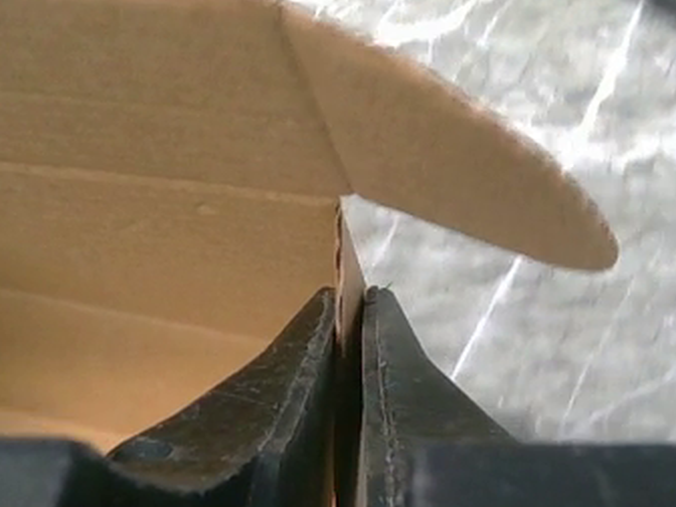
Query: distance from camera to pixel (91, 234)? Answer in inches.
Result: 6.9
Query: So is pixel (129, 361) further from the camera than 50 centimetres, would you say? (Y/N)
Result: N
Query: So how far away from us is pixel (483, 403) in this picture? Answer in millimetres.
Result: 237
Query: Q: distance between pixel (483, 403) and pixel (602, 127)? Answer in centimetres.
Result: 10.0
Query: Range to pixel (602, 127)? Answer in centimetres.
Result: 25.9
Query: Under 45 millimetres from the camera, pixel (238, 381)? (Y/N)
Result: N
